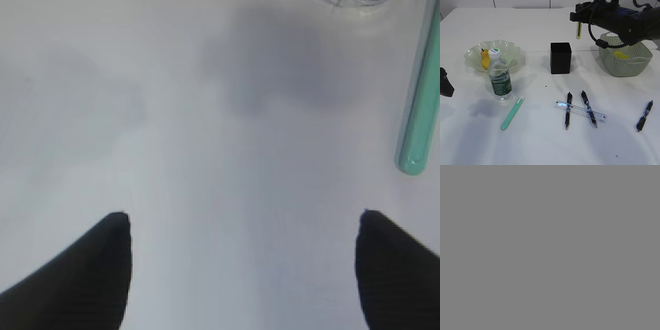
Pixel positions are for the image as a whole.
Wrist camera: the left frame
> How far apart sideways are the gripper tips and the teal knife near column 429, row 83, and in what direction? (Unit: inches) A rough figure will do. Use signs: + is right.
+5
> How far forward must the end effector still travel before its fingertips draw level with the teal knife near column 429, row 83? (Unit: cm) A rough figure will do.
16
